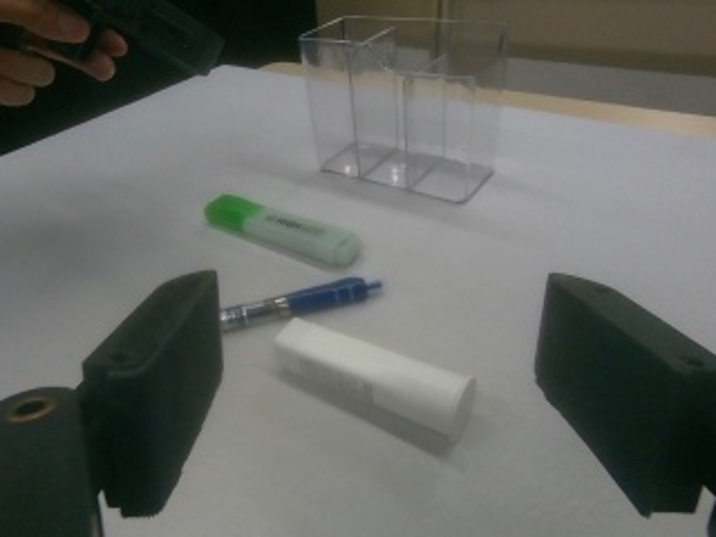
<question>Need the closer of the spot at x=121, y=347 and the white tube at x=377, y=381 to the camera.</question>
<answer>The spot at x=121, y=347</answer>
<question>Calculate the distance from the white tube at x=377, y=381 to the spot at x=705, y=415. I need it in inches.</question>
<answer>5.5 inches</answer>
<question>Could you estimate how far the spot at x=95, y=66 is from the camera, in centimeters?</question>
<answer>29.6 centimeters</answer>
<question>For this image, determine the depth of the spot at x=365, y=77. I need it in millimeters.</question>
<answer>316 millimeters</answer>
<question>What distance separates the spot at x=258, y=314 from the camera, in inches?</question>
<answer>10.2 inches</answer>
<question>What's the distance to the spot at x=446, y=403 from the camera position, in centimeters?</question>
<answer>18.5 centimeters</answer>
